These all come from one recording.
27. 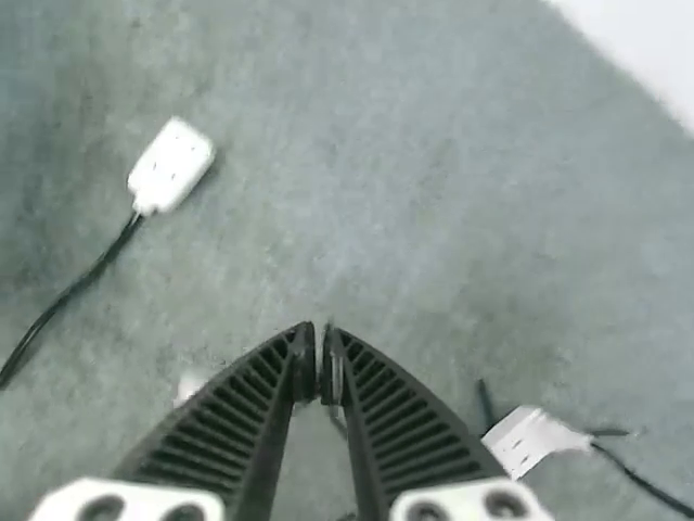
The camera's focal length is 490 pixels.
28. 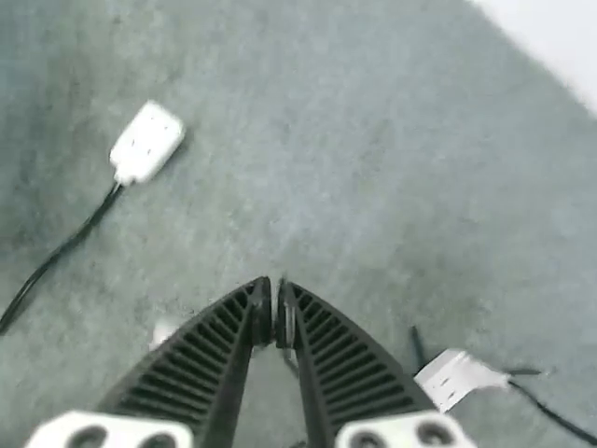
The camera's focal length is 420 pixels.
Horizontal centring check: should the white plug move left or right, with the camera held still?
Right.
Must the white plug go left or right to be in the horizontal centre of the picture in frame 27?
Right.
